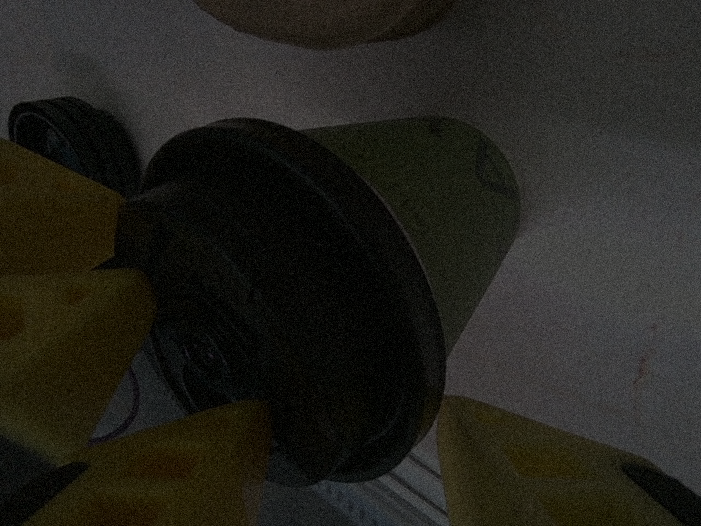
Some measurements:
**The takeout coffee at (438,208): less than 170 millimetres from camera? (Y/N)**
Y

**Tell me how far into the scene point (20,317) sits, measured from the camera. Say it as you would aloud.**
Eighty-one millimetres

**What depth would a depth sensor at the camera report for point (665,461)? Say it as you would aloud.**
One hundred sixty-seven millimetres

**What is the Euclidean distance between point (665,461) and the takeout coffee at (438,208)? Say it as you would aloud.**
One hundred fifty-three millimetres

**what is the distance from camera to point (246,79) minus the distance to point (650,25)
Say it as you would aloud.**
Ninety-nine millimetres

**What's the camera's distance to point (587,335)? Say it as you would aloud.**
One hundred sixty-six millimetres

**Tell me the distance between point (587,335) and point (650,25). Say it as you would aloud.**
One hundred six millimetres

